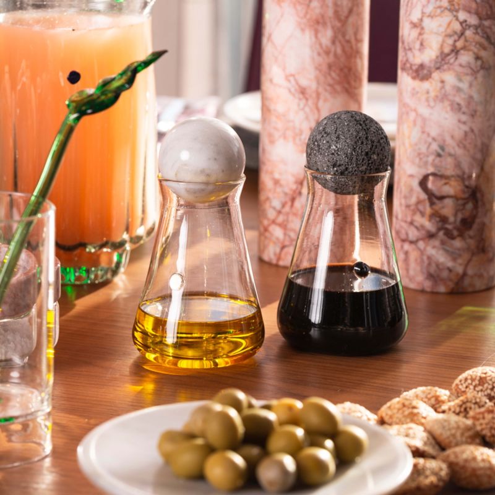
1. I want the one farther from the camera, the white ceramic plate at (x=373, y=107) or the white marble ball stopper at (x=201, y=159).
white ceramic plate
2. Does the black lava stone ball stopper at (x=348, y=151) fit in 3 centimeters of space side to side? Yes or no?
no
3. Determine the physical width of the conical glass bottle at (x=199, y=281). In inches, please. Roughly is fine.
3
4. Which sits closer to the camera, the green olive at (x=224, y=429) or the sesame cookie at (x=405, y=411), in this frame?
green olive
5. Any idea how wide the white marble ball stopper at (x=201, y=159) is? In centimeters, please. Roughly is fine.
5
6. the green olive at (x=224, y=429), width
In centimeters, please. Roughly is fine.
2
